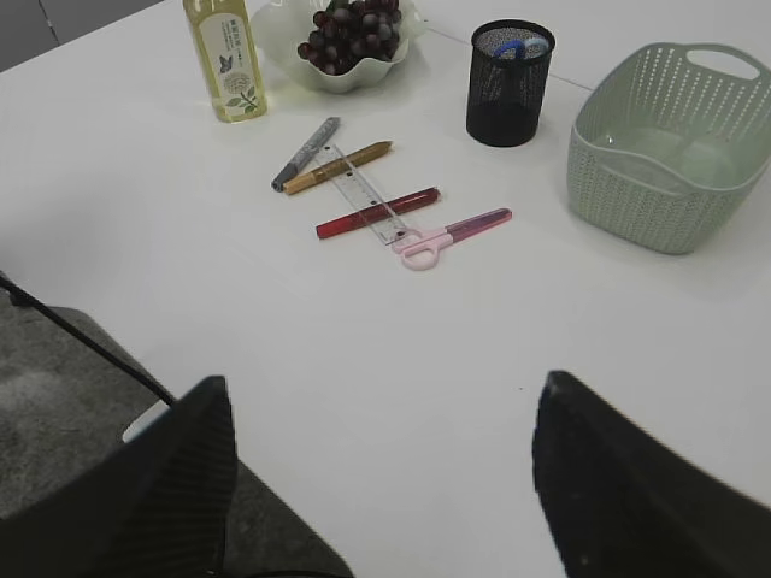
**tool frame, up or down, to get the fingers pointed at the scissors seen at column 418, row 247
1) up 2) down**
2)

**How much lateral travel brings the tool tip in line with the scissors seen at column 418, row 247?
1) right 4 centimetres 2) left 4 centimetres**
1)

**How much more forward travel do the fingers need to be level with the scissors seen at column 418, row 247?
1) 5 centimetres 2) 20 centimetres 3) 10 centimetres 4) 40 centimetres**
4)

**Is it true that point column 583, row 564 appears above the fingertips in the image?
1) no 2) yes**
1)

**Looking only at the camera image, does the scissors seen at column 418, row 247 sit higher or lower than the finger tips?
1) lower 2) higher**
2)

